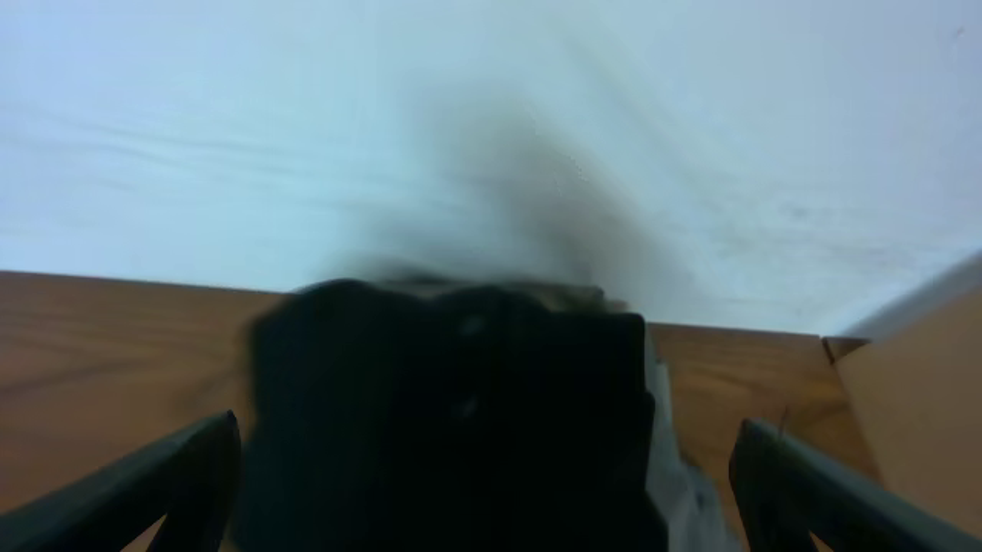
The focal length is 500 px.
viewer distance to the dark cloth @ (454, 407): 9.4 in
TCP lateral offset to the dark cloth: 0.6 in left
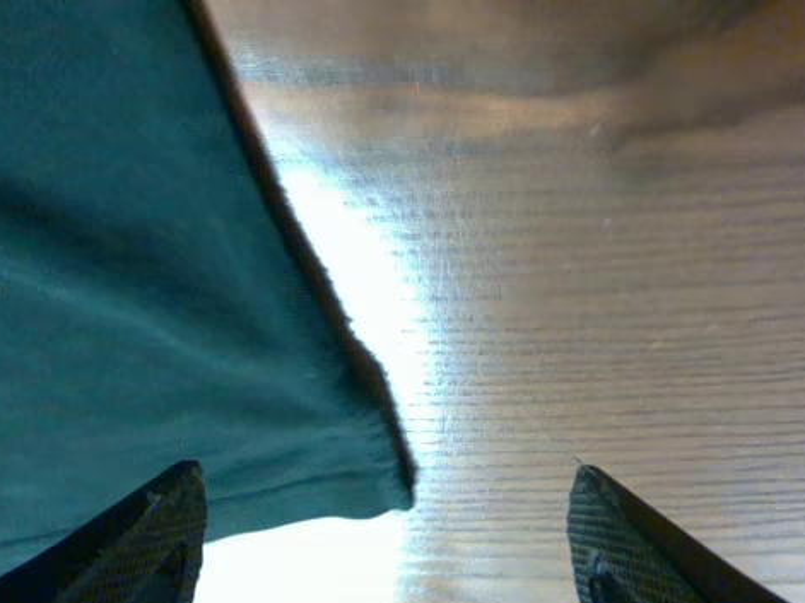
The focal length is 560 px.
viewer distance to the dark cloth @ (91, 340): 6.4 in
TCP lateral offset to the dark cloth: 3.5 in left
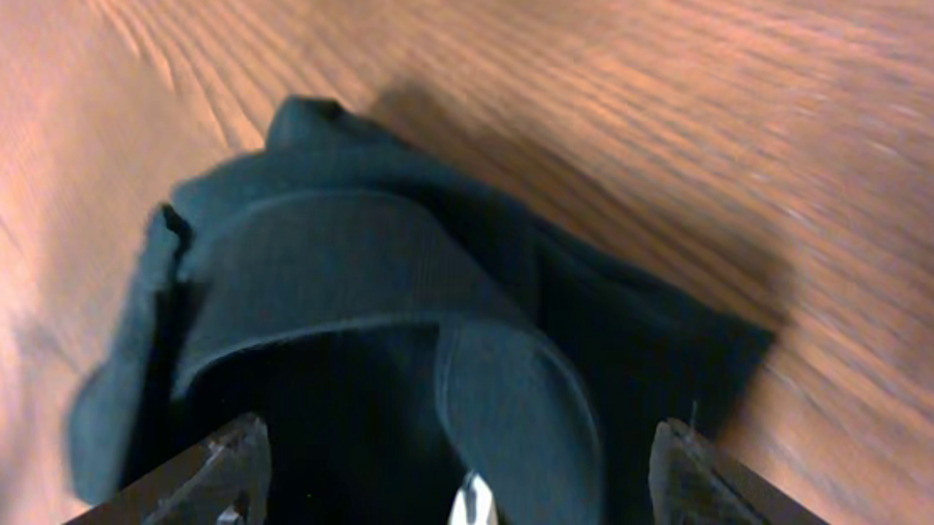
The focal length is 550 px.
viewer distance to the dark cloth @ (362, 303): 5.0 in
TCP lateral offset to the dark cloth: 0.9 in left
